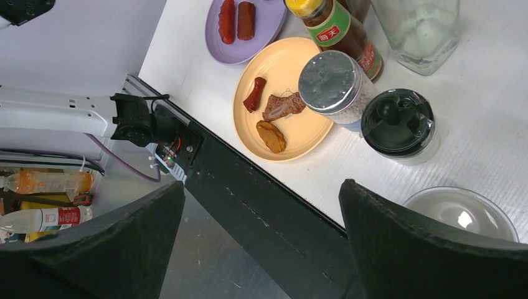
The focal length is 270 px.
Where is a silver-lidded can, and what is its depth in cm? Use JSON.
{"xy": [338, 90], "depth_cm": 23.8}
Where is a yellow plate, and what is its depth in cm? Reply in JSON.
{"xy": [278, 63], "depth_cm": 45.9}
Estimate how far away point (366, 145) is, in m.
0.364
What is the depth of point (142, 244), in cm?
9.7
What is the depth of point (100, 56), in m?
0.711
